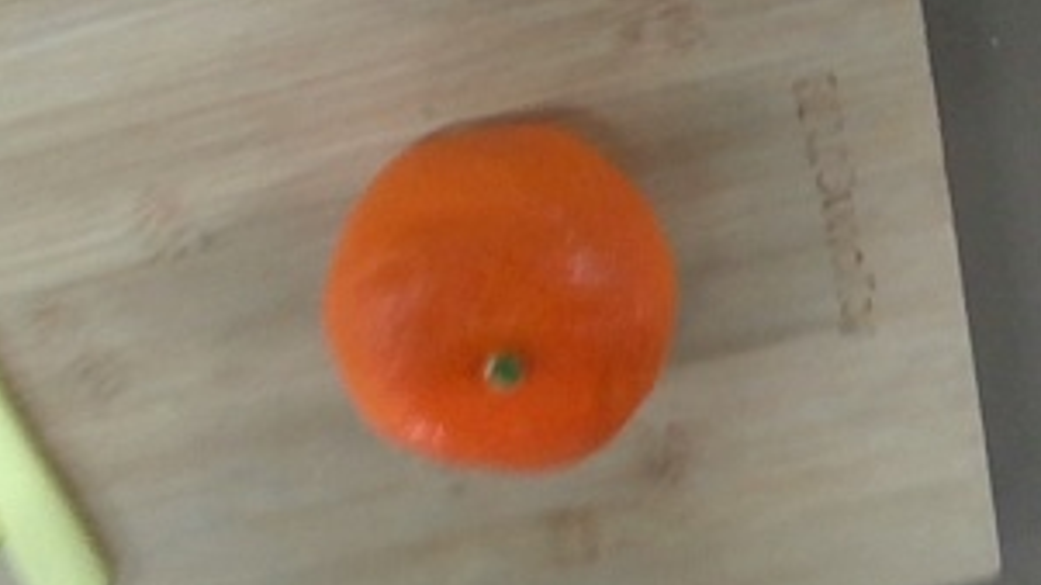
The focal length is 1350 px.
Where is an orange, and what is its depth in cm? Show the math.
Pixel: (499, 278)
Opposite edges: (326, 295), (676, 295)
Span in the image = 676 - 326 = 350 px
Actual span ≈ 7.1 cm
Depth = focal length × actual span / span in the image = 1350 × 7.1 / 350 = 27.4 cm
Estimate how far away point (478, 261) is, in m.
0.26
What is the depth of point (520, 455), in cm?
27.5
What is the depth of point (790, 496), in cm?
34.6
